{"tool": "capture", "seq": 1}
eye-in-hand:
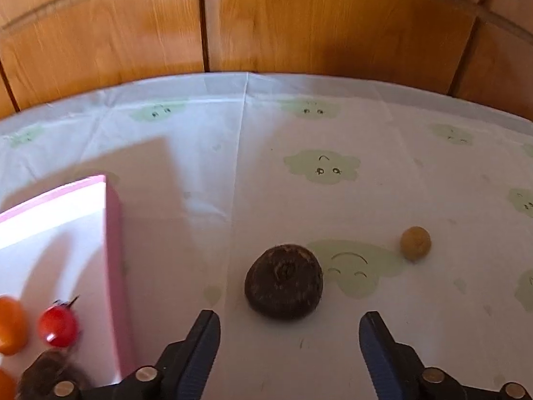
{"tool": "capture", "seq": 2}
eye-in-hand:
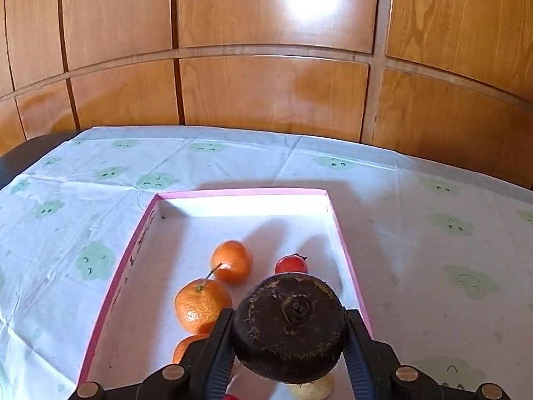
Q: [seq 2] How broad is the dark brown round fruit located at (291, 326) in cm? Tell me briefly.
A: Around 4.1 centimetres, I'd say.
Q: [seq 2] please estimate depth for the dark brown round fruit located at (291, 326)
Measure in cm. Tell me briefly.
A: Roughly 9.8 centimetres from the viewpoint.
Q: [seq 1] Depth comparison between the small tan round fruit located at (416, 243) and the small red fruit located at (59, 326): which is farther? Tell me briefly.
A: The farther one is the small tan round fruit.
